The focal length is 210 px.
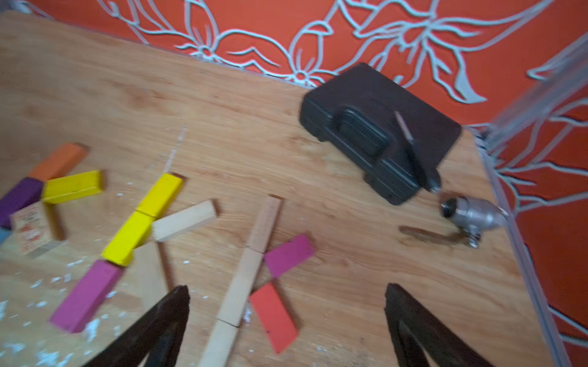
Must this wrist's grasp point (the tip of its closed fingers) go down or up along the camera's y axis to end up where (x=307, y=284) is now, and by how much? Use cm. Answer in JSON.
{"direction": "down", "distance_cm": 7.6}

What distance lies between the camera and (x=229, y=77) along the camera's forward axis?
466 mm

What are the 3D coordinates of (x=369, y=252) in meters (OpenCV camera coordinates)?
(0.117, 0.098, 0.297)

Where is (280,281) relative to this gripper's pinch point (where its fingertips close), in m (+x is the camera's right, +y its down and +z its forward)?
(-0.011, 0.071, 0.168)

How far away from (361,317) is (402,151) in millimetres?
222

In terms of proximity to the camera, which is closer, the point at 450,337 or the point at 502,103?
the point at 450,337

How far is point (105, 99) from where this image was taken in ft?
1.271

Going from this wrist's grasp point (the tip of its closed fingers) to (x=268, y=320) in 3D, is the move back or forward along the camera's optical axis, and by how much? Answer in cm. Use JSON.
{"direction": "forward", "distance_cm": 13.2}

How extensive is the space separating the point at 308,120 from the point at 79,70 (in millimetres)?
481

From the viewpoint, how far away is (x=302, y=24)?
0.435 m

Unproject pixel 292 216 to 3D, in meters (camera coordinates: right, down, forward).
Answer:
(0.005, 0.052, 0.310)

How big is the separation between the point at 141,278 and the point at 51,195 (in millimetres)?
172

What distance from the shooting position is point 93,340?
214 mm

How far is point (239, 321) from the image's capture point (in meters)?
0.226

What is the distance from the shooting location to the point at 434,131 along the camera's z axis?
1.145 feet

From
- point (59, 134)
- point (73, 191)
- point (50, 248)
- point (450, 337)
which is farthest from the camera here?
point (59, 134)

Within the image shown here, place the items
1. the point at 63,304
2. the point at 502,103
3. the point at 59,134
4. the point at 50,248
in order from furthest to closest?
the point at 502,103, the point at 59,134, the point at 50,248, the point at 63,304

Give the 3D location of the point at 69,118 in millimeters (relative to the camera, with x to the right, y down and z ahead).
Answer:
(-379, -97, 356)

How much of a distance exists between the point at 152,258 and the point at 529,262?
1.896 ft

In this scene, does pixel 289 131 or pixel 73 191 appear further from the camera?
pixel 289 131

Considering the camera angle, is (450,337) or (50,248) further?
(50,248)

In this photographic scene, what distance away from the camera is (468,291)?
0.935ft

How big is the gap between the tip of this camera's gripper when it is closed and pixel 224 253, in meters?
0.201

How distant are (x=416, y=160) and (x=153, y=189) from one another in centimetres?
37.5

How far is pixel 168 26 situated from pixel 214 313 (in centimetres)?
58.9

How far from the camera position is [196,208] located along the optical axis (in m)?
0.286

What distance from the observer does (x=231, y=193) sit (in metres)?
0.319
